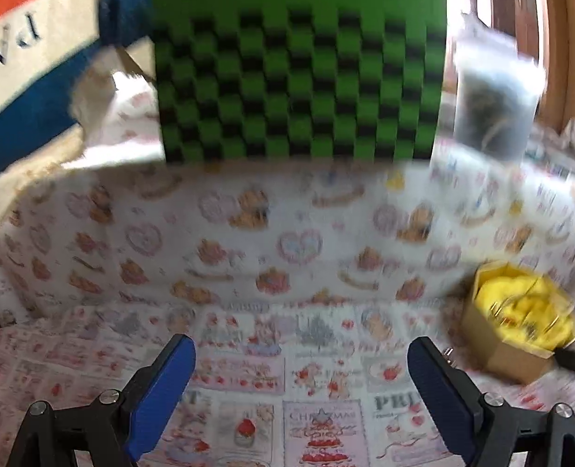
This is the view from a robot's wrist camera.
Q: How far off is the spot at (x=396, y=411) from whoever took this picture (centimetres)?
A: Roughly 15.7 centimetres
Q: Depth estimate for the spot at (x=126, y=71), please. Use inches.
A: Roughly 5.5 inches
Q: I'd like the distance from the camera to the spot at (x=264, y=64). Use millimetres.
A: Roughly 136 millimetres
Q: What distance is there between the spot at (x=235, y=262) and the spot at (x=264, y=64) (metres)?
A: Roughly 0.153 metres
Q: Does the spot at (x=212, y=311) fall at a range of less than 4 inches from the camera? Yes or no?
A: No
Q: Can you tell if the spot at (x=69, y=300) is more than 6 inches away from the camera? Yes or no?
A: Yes
